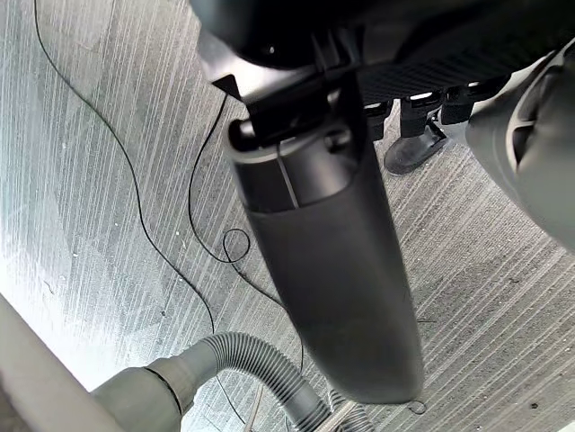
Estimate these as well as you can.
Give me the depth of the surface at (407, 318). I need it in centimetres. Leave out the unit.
6.3
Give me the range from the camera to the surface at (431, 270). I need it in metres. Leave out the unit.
0.651
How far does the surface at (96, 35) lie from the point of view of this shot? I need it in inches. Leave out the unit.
28.2
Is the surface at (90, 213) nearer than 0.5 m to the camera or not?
No
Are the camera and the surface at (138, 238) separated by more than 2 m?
No
